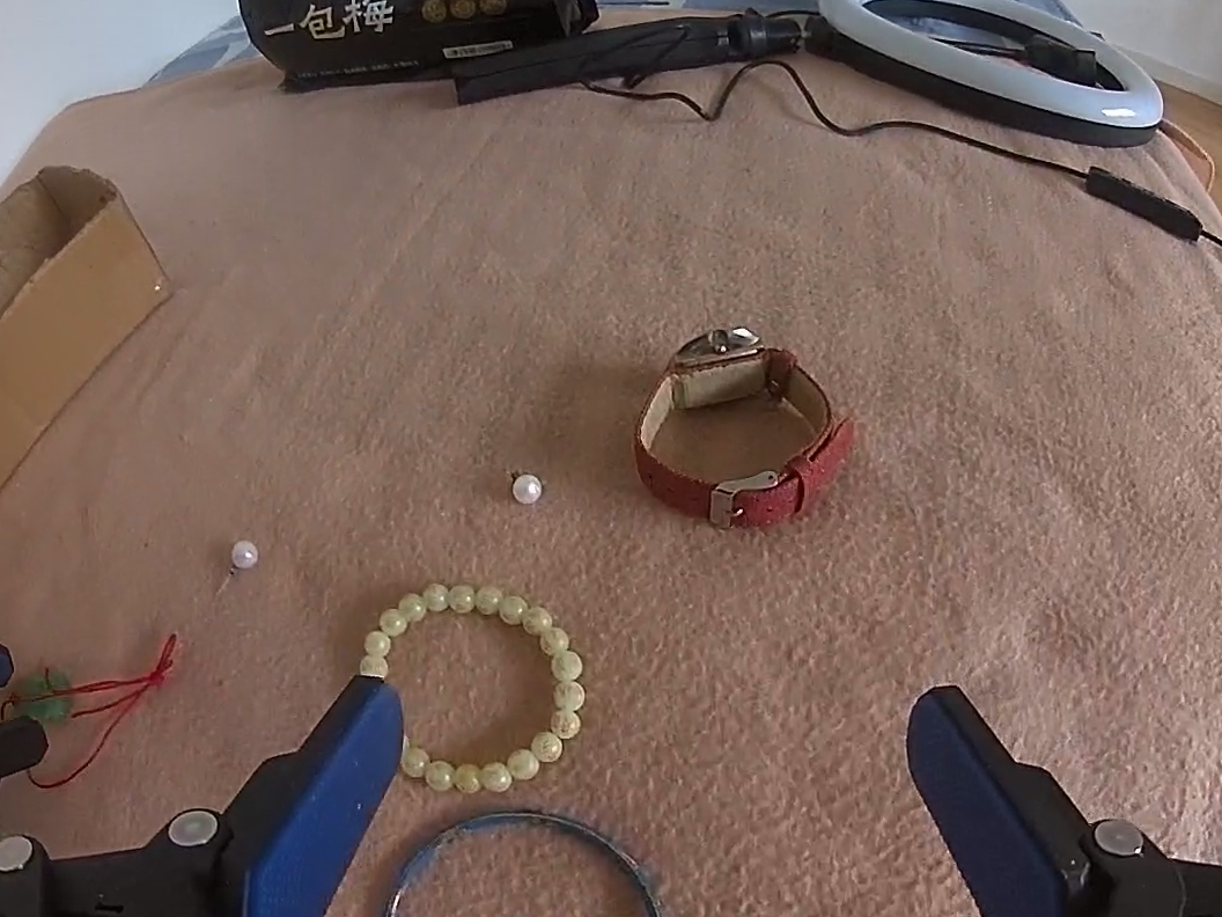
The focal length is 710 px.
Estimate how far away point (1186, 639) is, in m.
0.17
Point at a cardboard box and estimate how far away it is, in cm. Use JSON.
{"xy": [54, 276], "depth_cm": 21.8}
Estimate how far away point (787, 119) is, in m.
0.33
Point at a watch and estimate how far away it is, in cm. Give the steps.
Location: (723, 365)
Endpoints: (656, 388), (828, 483)
Span in the image = √((828 − 656)² + (483 − 388)²) = 196 px
Physical span ≈ 5.9 cm
Distance from the camera = focal length × physical span ÷ span in the image = 710 × 5.9 ÷ 196 = 21.4 cm
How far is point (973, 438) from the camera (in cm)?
21.5
